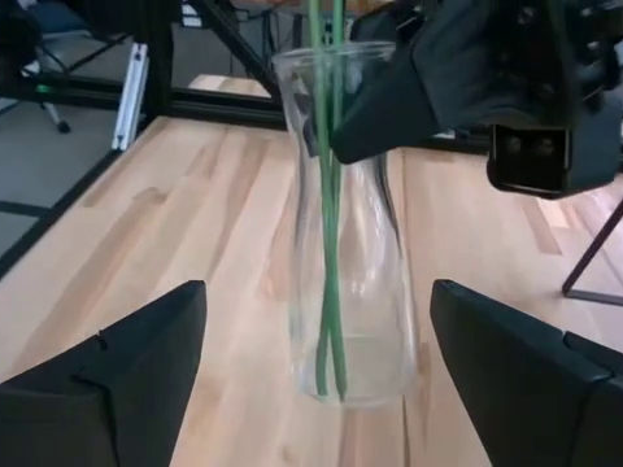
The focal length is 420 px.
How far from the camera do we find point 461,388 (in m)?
0.095

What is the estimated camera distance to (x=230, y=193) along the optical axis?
0.492 meters

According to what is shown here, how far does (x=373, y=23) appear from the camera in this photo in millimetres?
187

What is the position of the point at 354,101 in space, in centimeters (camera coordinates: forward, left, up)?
(15.4, -1.6, 4.8)

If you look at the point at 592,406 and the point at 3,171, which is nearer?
the point at 592,406

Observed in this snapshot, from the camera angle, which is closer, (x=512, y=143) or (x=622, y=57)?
(x=622, y=57)

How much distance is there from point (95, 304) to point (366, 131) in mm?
308

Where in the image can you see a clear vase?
[347, 222]

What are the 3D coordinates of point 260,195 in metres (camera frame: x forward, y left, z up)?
(0.494, 0.061, 0.045)

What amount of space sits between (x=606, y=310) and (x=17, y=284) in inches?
21.11

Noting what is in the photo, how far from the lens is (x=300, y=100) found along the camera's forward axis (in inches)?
6.39

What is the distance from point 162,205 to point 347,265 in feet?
1.152

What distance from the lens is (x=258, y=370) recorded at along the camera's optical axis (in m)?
0.322

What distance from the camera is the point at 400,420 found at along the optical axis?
0.302m

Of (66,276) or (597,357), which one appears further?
(66,276)

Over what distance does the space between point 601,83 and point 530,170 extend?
0.214 ft

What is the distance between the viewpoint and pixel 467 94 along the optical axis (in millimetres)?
145

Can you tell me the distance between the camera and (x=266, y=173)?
20.95 inches
